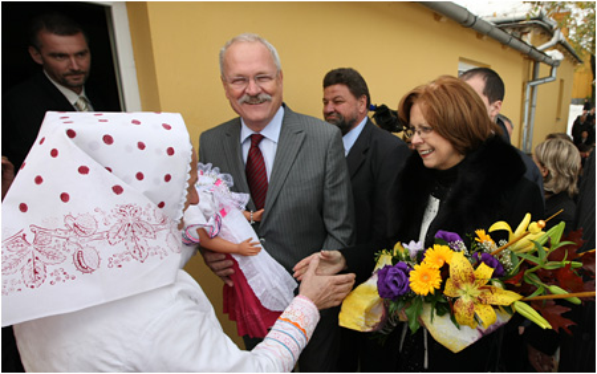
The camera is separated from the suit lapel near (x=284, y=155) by 106.5 cm.
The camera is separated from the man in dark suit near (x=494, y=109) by 154.9 cm.
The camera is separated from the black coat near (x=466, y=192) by 88.6 cm.
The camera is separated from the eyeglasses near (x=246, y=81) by 104.0 cm.
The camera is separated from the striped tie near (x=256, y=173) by 109.1 cm.
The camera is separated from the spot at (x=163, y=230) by 63.4 cm.
